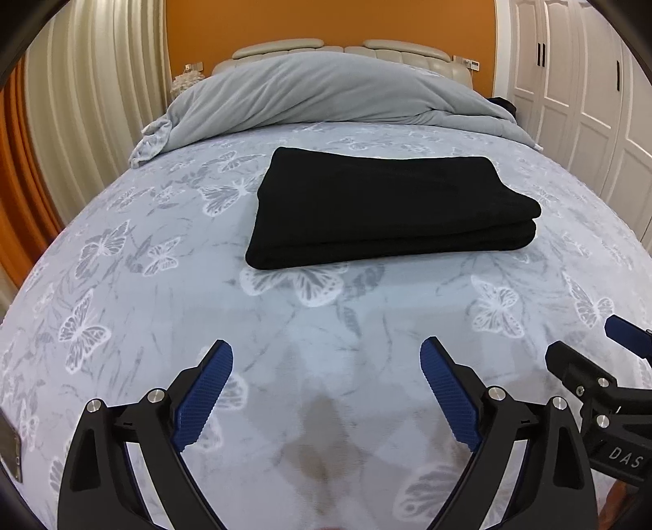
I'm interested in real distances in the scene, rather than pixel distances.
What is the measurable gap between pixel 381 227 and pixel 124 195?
2.034 ft

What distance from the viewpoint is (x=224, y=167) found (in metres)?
0.479

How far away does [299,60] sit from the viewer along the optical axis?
24.06 inches

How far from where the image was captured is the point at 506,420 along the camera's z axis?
5.0cm

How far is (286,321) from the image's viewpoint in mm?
199

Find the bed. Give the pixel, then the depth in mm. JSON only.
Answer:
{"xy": [163, 310], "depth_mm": 206}

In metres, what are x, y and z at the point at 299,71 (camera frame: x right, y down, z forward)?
(-0.088, -0.649, 0.617)

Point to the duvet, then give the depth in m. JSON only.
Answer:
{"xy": [326, 93], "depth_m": 0.666}

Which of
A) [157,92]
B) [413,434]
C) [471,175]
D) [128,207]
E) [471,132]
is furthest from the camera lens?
[157,92]

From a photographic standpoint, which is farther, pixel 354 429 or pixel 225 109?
pixel 225 109

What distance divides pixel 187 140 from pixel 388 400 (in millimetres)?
919

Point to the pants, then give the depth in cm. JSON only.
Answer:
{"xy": [391, 212], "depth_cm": 23.1}

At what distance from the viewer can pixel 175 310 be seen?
0.675 ft

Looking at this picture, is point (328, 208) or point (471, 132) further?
point (471, 132)

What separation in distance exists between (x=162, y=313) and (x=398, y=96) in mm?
907

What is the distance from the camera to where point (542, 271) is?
0.224 metres

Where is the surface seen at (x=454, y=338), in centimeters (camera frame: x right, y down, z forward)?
(10.1, 5.1, 17.9)

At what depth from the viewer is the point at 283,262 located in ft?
0.770

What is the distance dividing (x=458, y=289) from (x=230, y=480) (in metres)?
0.240

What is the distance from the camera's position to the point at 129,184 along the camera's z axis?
1.662 feet
